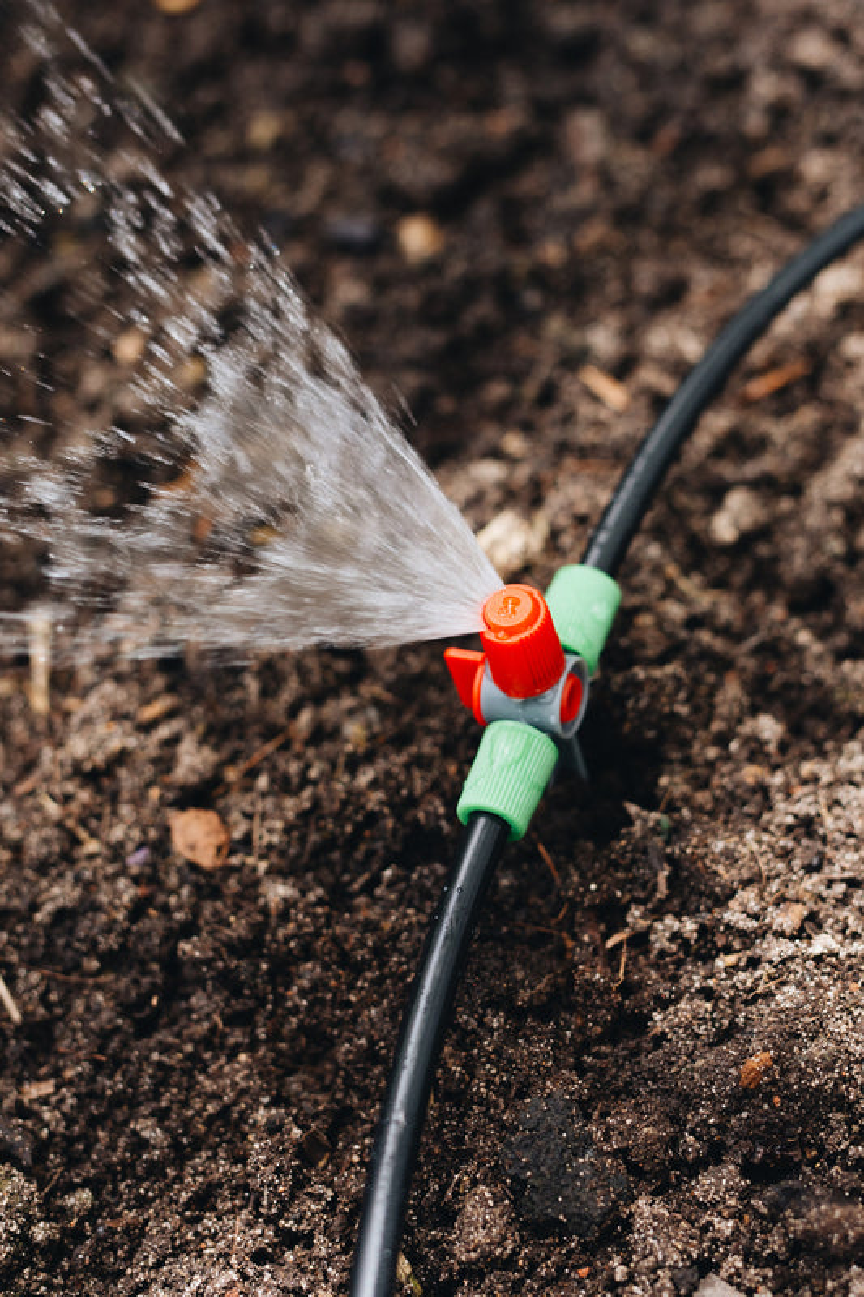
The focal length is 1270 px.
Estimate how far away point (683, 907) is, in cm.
23.1
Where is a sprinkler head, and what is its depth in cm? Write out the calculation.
Pixel: (521, 667)
Edges: (485, 603), (561, 738)
Size in pixels = sqrt((561 - 485)**2 + (738 - 603)**2) = 155 px
Actual size ~ 2.5 cm
Distance from the camera = focal length * actual size / size in pixels = 1270 * 2.5 / 155 = 20.5 cm
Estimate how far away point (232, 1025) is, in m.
0.229
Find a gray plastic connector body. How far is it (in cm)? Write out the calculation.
Pixel: (538, 704)
Edges: (480, 709), (587, 696)
Size in pixels = sqrt((587 - 480)**2 + (709 - 696)**2) = 108 px
Actual size ~ 1.8 cm
Distance from the camera = focal length * actual size / size in pixels = 1270 * 1.8 / 108 = 21.2 cm
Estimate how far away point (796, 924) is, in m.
0.222
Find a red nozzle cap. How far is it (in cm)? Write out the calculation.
Pixel: (521, 642)
Edges: (509, 586), (532, 697)
Size in pixels = sqrt((532 - 509)**2 + (697 - 586)**2) = 113 px
Actual size ~ 1.8 cm
Distance from the camera = focal length * actual size / size in pixels = 1270 * 1.8 / 113 = 20.2 cm
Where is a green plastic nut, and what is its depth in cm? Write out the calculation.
Pixel: (509, 774)
Edges: (491, 814), (529, 725)
Size in pixels = sqrt((529 - 491)**2 + (814 - 725)**2) = 97 px
Actual size ~ 1.5 cm
Distance from the camera = focal length * actual size / size in pixels = 1270 * 1.5 / 97 = 19.6 cm
